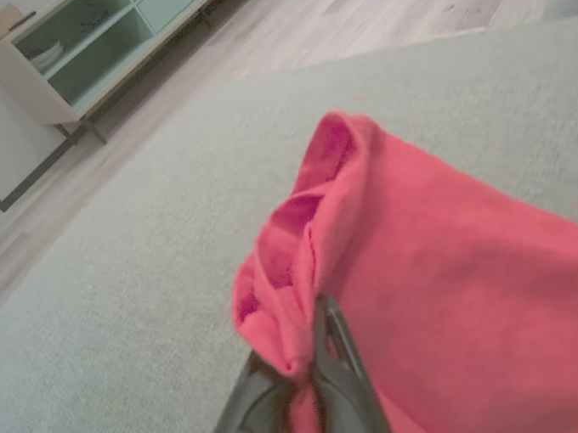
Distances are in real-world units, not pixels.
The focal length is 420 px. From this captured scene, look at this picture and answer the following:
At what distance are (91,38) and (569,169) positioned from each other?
6.794 feet

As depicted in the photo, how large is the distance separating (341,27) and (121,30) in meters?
1.095

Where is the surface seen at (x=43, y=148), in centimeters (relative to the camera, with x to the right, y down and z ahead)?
(-121.6, -33.5, 214.8)

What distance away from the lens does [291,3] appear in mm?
2016

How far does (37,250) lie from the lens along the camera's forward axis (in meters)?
1.551

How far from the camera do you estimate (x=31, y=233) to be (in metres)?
1.703

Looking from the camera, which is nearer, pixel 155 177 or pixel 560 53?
pixel 560 53

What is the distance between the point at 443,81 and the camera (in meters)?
0.304

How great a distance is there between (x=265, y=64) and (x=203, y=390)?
1579 mm

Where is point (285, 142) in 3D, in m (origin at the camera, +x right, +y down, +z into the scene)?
(-0.003, -0.059, 0.349)

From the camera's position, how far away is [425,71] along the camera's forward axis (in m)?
0.330

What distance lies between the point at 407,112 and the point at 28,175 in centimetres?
229.8

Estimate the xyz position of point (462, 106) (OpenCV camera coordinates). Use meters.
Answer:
(0.109, -0.068, 0.270)

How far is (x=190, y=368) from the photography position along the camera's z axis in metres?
0.233

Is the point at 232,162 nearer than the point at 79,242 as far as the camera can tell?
Yes

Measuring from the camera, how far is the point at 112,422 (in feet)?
0.793

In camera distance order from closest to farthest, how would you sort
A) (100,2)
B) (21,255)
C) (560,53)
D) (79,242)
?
(560,53), (79,242), (21,255), (100,2)

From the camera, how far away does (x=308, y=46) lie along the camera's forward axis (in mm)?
1570

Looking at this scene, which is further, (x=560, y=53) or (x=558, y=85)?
(x=560, y=53)

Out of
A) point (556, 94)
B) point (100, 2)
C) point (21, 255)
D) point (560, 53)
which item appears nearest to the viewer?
point (556, 94)

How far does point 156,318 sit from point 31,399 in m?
0.132

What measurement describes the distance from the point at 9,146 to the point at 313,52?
4.999ft

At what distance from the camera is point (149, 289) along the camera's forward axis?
1.001ft
